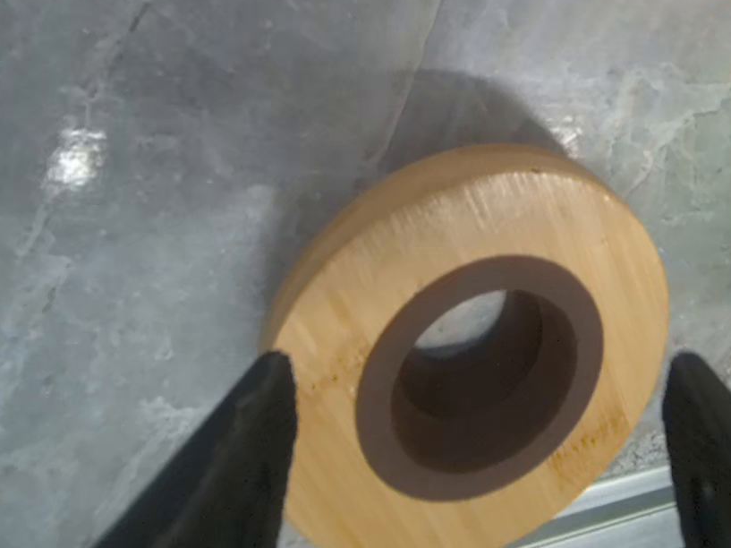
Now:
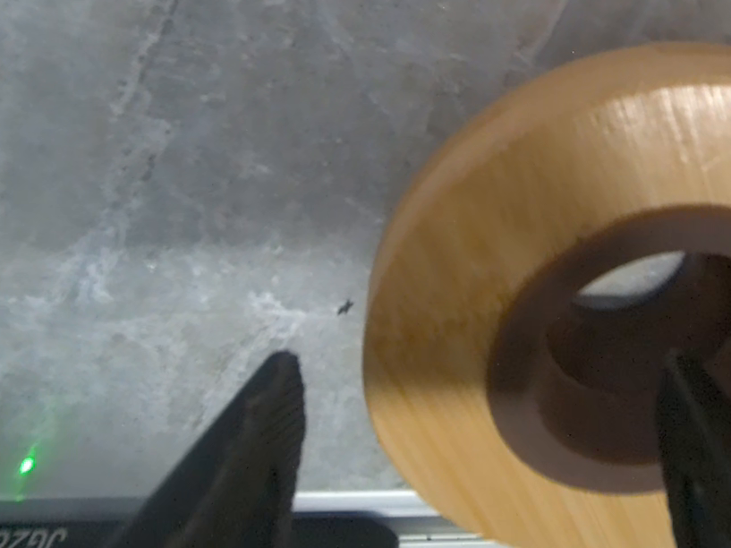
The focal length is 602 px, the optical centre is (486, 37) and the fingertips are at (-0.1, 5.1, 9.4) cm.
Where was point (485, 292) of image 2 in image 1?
[350, 348]
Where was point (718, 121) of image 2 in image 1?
[501, 197]
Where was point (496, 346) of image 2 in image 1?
[361, 391]
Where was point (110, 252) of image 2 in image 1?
[6, 385]
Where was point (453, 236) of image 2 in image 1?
[323, 309]
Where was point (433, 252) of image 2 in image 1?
[309, 325]
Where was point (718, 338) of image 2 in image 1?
[529, 361]
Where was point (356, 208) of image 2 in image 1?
[238, 306]
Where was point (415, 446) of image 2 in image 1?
[302, 493]
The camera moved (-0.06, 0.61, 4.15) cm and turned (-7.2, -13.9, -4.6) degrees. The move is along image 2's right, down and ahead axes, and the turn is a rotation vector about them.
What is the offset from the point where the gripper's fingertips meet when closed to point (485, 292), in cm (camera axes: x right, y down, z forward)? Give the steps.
Match in image 1: (350, 348)
Lens distortion: small, but non-square pixels can throw off triangulation
Depth by eye ≈ 9.1 cm
Right of the camera ≈ 0.0 cm
Down from the camera ≈ 3.6 cm
Offset = (right, down, depth) - fingertips = (0.0, 3.6, 9.1) - (-0.1, 5.1, 9.4) = (0.1, -1.5, -0.3) cm
If I closed now, would that point be between the fingertips? maybe
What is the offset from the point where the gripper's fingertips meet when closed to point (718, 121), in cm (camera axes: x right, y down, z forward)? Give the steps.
Match in image 1: (501, 197)
Lens distortion: small
With the camera's turn undone = (501, 197) rotated by (7.2, 13.9, 4.6) degrees = (638, 129)
Disparity in x = 638 - 718 = -80 px
Pixels from centre = 638 - 486 = 152 px
Depth = (focal length × move right - pixels from centre × move ahead) / disparity = (602 × (-0.06) - 152 × 4.15) / (-80) = (-36.12 - 630.8) / (-80) = -666.92 / (-80) = 8.3 cm
Right of the camera = (x - centre x) × depth / focal length = (718 - 486) × 8.3 / 602 = 3.2 cm
Down from the camera = (y - centre y) × depth / focal length = (121 - 37) × 8.3 / 602 = 1.2 cm
Offset = (right, down, depth) - fingertips = (3.2, 1.2, 8.3) - (-0.1, 5.1, 9.4) = (3.3, -3.9, -1.1) cm
If I closed now, would that point be between the fingertips? no
